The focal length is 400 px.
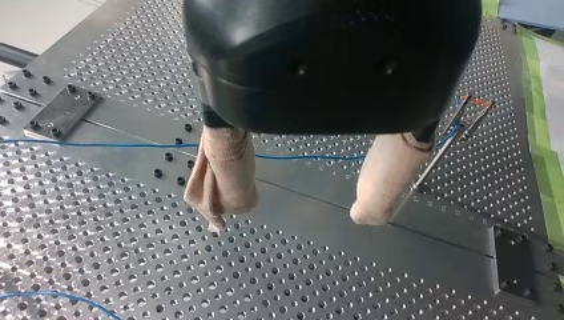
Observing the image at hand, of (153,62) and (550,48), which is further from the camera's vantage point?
(550,48)

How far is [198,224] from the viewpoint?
1.567ft

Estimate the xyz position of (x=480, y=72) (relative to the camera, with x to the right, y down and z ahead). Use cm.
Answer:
(39.0, -20.0, 81.5)

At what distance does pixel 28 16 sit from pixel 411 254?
1.88 metres

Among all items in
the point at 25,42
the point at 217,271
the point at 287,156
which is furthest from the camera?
the point at 25,42

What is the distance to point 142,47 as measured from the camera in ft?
2.18

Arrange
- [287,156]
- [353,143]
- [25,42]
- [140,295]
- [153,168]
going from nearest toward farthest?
[140,295]
[153,168]
[287,156]
[353,143]
[25,42]

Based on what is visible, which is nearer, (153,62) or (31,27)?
(153,62)

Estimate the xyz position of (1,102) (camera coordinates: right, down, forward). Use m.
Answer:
(-0.378, -0.094, 0.537)

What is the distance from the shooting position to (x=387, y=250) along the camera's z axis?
1.662 ft

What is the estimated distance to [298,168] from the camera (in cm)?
56.3

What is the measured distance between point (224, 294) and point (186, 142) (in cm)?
22.2

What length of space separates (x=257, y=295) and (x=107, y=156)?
260 mm

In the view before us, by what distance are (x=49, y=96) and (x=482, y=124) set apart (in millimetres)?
683

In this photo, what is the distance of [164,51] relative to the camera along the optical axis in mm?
670

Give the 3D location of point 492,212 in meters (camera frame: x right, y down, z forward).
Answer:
(0.294, 0.057, 0.579)

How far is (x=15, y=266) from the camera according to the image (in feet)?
1.34

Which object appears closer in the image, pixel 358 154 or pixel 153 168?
pixel 153 168

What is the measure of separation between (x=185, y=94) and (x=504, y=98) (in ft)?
1.94

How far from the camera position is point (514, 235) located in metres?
0.55

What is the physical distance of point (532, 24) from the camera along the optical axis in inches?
38.93

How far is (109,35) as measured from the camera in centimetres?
66.6

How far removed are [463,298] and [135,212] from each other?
40.1 centimetres
